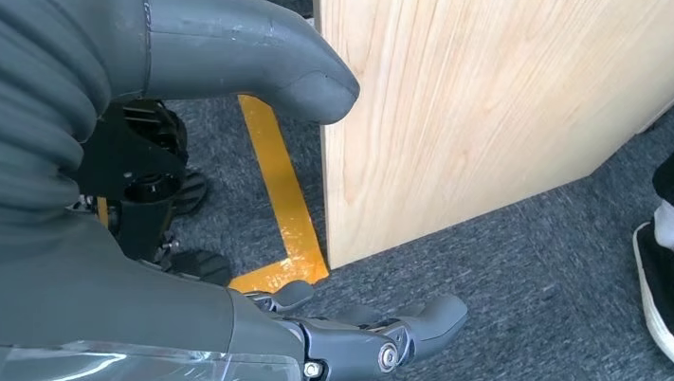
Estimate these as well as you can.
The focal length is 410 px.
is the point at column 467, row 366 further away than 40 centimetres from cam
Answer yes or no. Yes
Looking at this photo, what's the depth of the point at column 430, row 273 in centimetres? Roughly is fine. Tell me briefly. Estimated at 70 centimetres.
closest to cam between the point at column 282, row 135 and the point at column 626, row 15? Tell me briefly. The point at column 626, row 15, I think.
